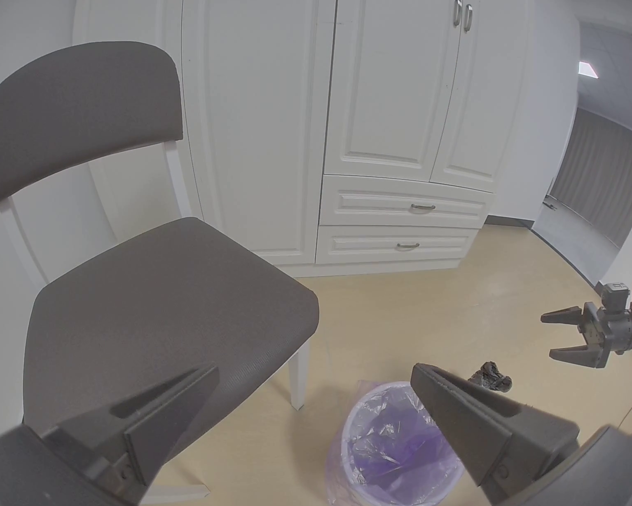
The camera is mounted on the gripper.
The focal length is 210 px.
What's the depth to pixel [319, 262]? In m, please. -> about 0.872 meters
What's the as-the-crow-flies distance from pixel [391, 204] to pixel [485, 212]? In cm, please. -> about 51.7 centimeters
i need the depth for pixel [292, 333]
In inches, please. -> about 8.4 inches
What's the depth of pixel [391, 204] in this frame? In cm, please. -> about 74.7 centimeters
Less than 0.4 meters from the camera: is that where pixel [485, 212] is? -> nope
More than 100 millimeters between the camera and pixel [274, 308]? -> yep
